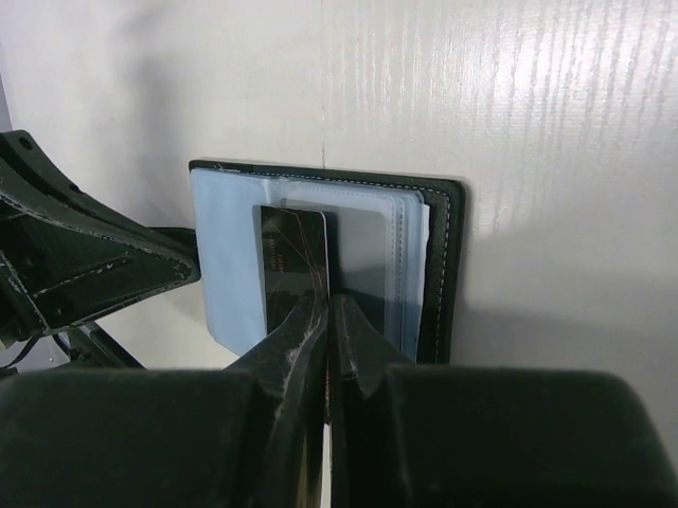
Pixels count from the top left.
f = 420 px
**Question:** What's the distance from my viewpoint to the surface at [206, 185]?
a. 13 inches
b. 8 inches
**Answer:** b. 8 inches

**Question:** Please tell me the depth of the surface at [498, 201] as seen from the camera.
a. 1 inch
b. 9 inches
c. 5 inches
d. 2 inches
**Answer:** c. 5 inches

**Question:** Find the distance between the surface at [477, 221] and the camera.
a. 15 inches
b. 3 inches
c. 5 inches
d. 9 inches
**Answer:** c. 5 inches

**Question:** Which is nearer in depth, the surface at [108, 445] or the surface at [592, 82]?
a. the surface at [592, 82]
b. the surface at [108, 445]
**Answer:** b. the surface at [108, 445]

**Question:** In this photo, does the surface at [495, 212] lie less than 1.9 inches from the point the shot was taken from?
a. No
b. Yes
**Answer:** a. No

**Question:** Tell me how far into the scene the surface at [251, 25] sits, measured from the camera.
a. 7 inches
b. 5 inches
**Answer:** a. 7 inches

